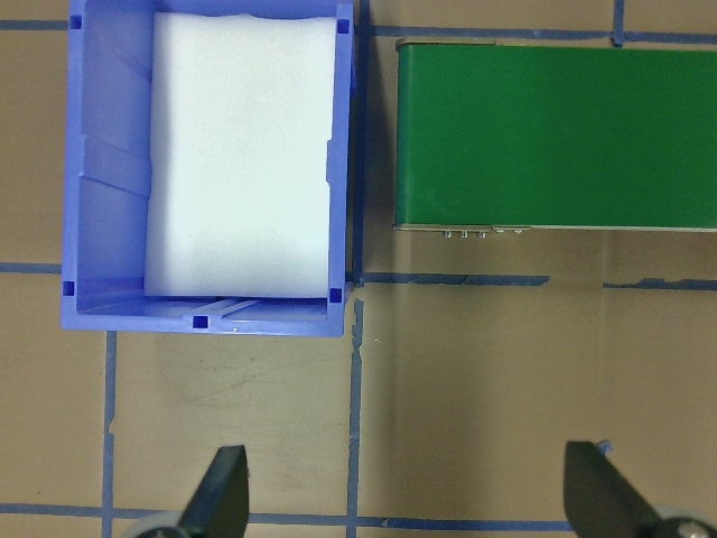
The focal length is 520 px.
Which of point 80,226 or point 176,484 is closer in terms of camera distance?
point 80,226

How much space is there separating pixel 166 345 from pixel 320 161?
234 millimetres

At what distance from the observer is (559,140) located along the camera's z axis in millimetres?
426

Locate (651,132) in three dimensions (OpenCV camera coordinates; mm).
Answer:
(236, -112, 424)

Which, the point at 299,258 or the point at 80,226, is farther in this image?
the point at 299,258

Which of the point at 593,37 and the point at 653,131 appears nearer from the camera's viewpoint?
the point at 653,131

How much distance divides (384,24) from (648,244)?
1.079 feet

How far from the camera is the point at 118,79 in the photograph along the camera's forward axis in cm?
42.9

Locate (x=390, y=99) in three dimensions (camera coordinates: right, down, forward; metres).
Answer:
(0.026, -0.164, 0.498)

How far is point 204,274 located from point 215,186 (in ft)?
0.267

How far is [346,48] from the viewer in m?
0.373

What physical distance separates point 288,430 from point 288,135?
28.4 cm

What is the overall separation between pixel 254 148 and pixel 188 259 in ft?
0.392

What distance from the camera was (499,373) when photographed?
1.645ft

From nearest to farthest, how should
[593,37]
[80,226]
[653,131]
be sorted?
1. [80,226]
2. [653,131]
3. [593,37]

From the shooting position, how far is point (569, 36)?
0.493 metres

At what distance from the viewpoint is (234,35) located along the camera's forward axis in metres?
0.479

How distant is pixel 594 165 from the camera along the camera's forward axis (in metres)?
0.425

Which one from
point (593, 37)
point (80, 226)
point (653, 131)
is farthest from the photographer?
point (593, 37)

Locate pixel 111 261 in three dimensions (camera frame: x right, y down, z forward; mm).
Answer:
(-206, -6, 424)

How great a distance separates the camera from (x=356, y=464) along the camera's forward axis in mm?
506

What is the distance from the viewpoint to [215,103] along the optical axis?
0.479 m

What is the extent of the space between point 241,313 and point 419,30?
0.316 metres
